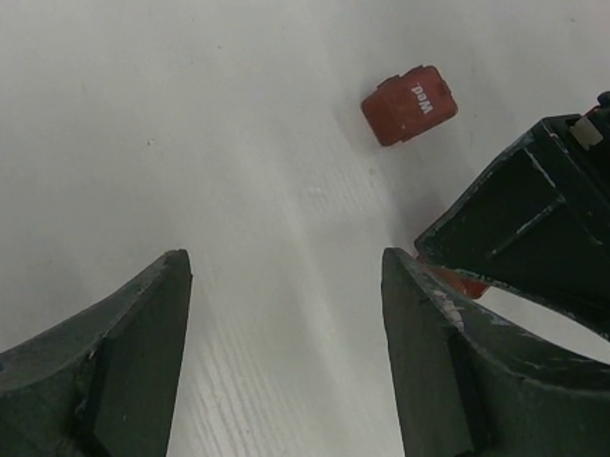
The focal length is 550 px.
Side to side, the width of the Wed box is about 0.03 meters.
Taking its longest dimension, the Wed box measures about 0.04 meters.
